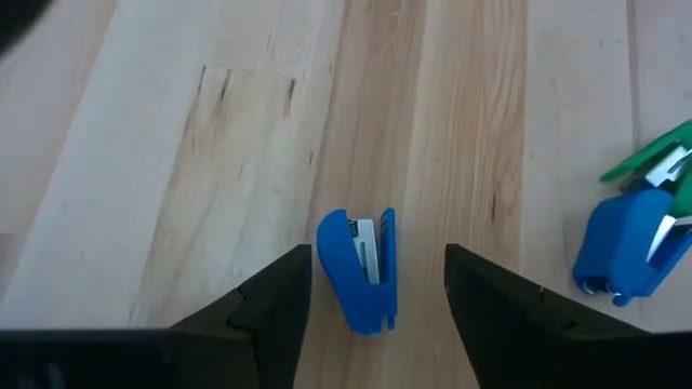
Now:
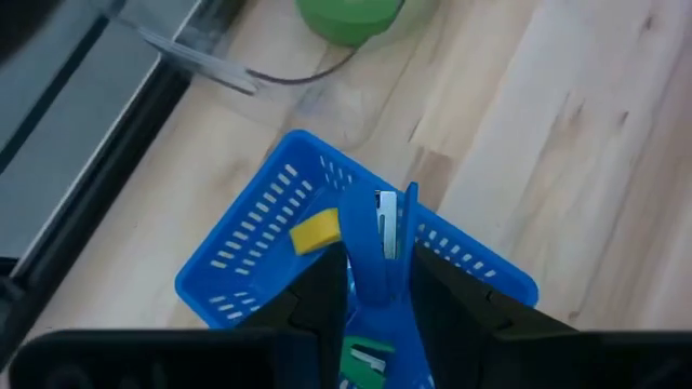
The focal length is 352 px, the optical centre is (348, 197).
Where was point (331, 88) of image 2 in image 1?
out of view
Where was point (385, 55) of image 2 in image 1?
out of view
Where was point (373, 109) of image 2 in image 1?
out of view
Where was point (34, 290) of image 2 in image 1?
out of view
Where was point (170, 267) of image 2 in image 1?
out of view
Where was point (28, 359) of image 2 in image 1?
on the gripper
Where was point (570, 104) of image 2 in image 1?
[208, 83]
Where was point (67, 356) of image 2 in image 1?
on the gripper
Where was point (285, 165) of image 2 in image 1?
out of view
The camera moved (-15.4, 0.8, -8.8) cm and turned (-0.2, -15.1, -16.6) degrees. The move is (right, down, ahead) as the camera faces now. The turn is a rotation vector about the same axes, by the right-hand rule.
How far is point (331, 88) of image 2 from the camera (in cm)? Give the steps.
Match in image 1: out of view, so can't triangulate
Depth by eye ~ 27.0 cm
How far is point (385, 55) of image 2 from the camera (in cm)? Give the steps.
Match in image 1: out of view, so can't triangulate
Depth by eye ~ 27.0 cm
